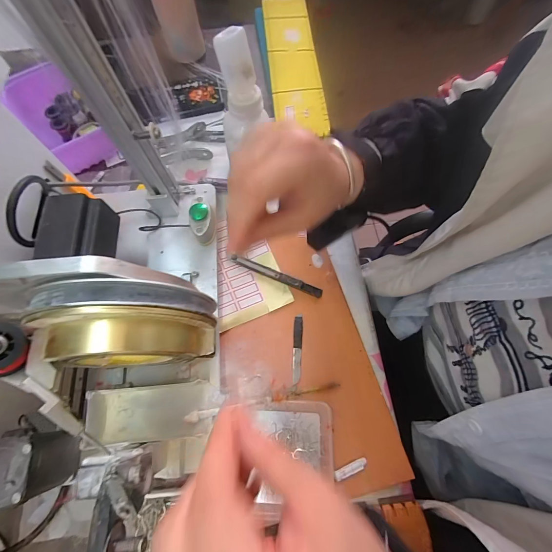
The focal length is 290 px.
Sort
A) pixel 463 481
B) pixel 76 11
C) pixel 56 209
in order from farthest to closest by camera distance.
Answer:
pixel 463 481 > pixel 56 209 > pixel 76 11

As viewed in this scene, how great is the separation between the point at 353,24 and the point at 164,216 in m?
1.66

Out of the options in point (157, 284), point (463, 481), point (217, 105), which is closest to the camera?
point (157, 284)

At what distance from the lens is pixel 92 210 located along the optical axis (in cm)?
28.8

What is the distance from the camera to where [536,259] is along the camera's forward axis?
0.20 meters

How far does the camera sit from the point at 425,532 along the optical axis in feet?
0.89

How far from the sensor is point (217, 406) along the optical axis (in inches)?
11.89

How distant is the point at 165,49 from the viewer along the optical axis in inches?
18.00

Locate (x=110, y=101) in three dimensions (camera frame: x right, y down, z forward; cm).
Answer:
(-14.0, -14.8, 24.5)

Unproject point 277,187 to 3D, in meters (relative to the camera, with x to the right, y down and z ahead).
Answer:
(0.001, -0.055, 0.180)

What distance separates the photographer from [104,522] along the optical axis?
0.18 meters

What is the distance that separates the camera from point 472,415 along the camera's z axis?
0.803 ft

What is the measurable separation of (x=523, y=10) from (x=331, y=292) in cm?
208.2

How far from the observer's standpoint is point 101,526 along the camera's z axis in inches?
7.07

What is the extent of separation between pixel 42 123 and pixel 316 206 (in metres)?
0.52

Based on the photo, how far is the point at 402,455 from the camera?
0.30 metres

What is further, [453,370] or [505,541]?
[453,370]

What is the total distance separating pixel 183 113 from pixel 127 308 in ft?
1.39

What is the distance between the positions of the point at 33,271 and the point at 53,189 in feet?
0.73

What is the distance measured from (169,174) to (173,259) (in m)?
0.11

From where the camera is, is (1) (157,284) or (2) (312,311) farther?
(2) (312,311)

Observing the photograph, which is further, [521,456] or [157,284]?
[521,456]

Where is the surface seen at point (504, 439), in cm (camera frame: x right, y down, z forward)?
(17.5, 12.6, 22.1)
